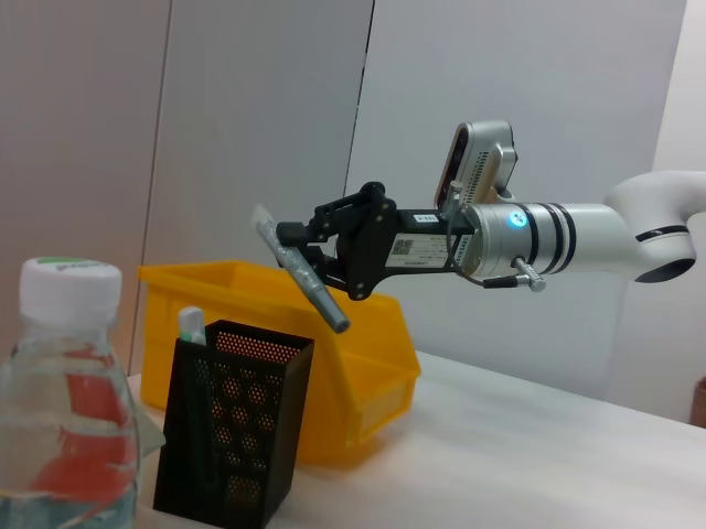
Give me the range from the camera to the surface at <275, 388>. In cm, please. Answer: 40.5 centimetres
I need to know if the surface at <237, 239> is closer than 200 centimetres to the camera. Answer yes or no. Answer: yes
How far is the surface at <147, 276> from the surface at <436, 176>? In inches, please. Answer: 20.2 inches
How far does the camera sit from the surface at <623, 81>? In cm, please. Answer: 86.2 centimetres
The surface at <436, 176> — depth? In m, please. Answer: 0.963 metres
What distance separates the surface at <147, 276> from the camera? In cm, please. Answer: 56.7 centimetres
